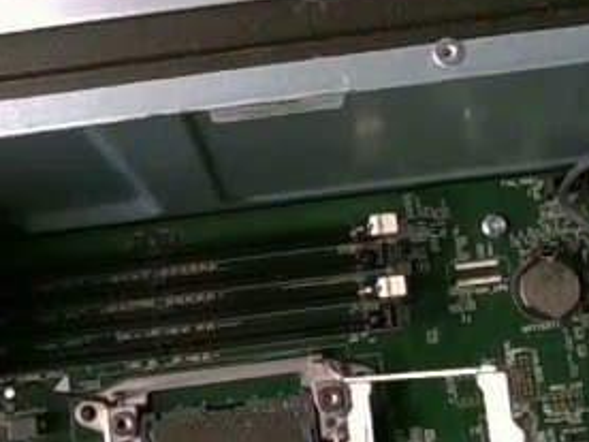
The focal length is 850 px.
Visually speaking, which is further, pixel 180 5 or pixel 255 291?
pixel 180 5

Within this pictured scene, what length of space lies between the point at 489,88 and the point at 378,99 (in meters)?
0.025

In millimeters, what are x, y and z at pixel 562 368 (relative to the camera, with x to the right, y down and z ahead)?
(91, 50, 287)

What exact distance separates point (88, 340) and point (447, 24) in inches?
7.32

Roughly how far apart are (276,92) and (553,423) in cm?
18.7

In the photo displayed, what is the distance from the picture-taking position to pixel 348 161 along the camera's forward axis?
24.9cm

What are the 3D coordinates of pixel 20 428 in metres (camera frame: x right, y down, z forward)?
(-0.092, 0.070, 0.278)

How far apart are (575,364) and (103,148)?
176 millimetres

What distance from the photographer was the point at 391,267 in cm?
28.6

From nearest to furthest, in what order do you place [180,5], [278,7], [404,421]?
[278,7] < [404,421] < [180,5]

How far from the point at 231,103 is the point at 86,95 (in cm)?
2.5

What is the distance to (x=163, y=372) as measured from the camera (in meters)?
0.287

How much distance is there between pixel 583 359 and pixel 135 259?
15.8 centimetres

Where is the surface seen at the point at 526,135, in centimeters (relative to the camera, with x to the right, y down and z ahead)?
(6.6, -2.4, 24.5)

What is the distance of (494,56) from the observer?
0.489 feet

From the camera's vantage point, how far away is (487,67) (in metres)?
0.149

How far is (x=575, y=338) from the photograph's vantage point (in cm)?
28.9

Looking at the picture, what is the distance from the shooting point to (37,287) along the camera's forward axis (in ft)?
0.958

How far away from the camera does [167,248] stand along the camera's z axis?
0.293 m

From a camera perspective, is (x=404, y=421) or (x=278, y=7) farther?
(x=404, y=421)

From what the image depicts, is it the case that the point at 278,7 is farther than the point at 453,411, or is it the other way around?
the point at 453,411

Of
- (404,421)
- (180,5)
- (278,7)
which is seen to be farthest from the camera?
(180,5)

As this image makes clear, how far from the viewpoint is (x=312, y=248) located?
0.292 meters
